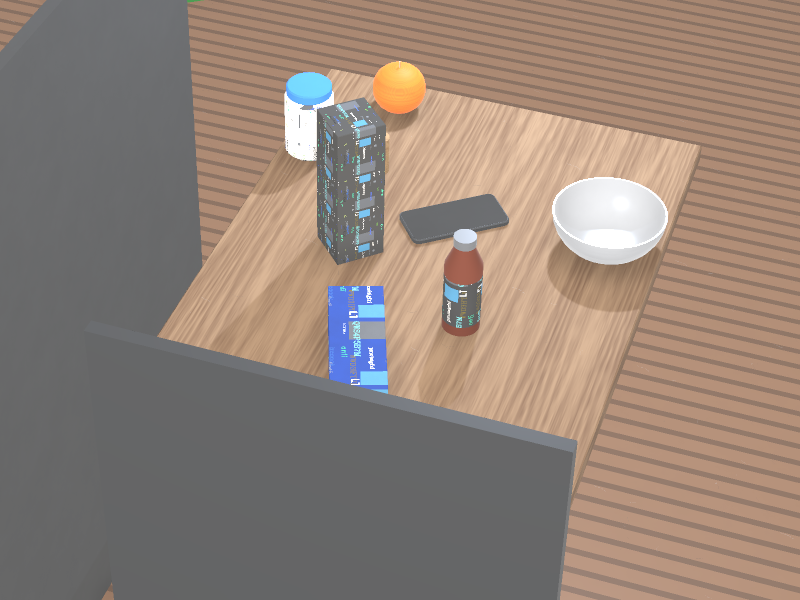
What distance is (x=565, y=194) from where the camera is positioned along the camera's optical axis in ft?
8.928

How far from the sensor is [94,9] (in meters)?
2.734

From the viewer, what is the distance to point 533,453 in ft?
7.315

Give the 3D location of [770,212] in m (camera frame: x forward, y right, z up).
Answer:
(4.144, 0.781, 0.185)

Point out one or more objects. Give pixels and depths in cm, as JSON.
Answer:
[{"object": "jar", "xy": [303, 112], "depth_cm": 279.2}, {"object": "box", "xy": [357, 336], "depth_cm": 245.5}]

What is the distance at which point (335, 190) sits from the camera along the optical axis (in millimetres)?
2600

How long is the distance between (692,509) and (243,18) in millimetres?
1809

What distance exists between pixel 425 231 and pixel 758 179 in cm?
168.5

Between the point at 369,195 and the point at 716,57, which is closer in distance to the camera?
the point at 369,195

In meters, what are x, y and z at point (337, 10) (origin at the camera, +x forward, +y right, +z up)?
(4.705, -0.150, 0.693)

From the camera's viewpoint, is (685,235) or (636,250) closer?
(636,250)

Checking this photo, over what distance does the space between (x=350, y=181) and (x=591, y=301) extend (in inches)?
14.19

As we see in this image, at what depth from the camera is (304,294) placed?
2629 mm

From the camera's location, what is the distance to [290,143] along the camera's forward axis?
284.2cm

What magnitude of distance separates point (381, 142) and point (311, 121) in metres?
0.254

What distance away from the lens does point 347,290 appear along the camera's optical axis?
252.2 centimetres

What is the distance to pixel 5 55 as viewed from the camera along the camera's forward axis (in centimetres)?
252.5

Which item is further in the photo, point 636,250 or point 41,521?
point 41,521
